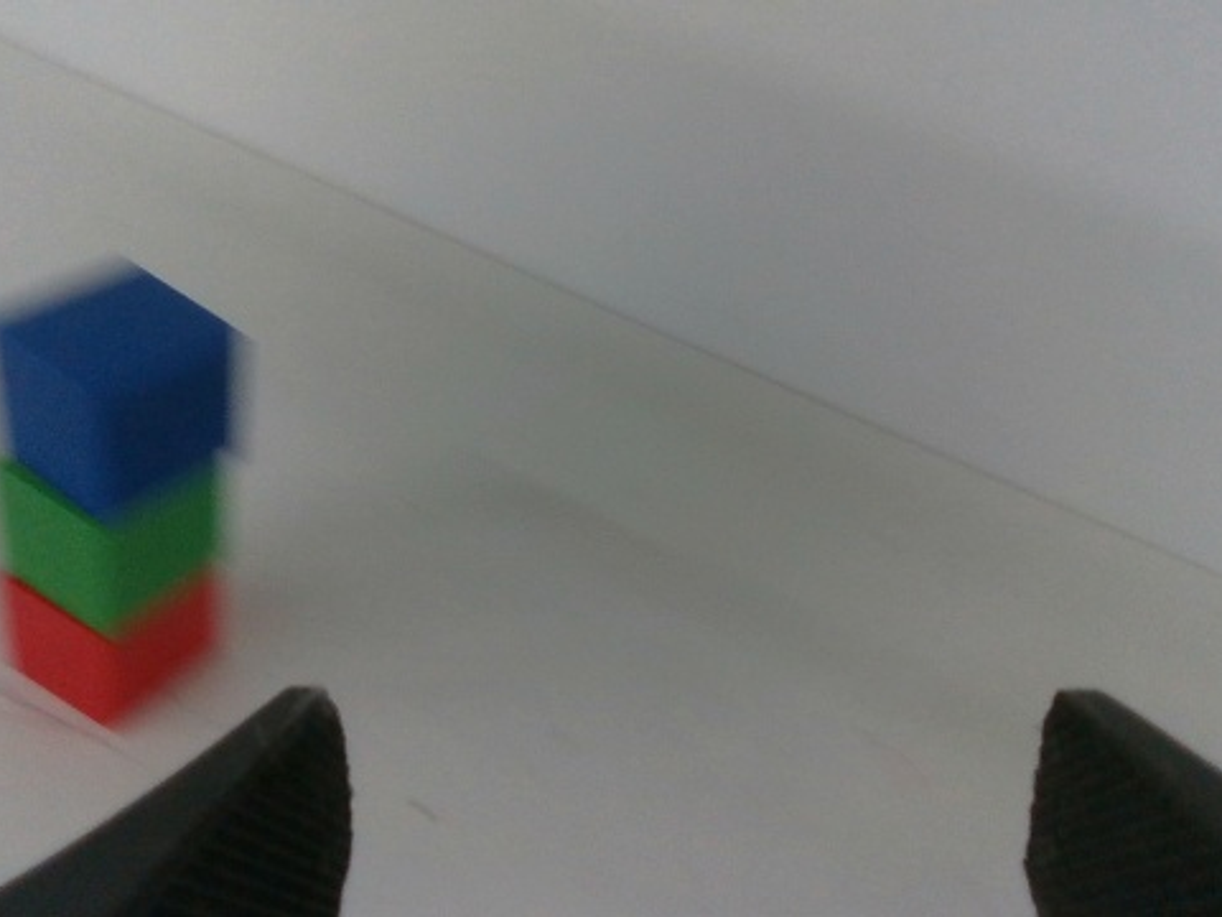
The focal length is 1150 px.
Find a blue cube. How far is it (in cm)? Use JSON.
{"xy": [113, 355], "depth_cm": 34.0}
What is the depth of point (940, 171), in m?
0.571
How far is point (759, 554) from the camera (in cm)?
55.7
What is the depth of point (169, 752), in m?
0.408
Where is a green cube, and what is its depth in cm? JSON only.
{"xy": [103, 564], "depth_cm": 36.5}
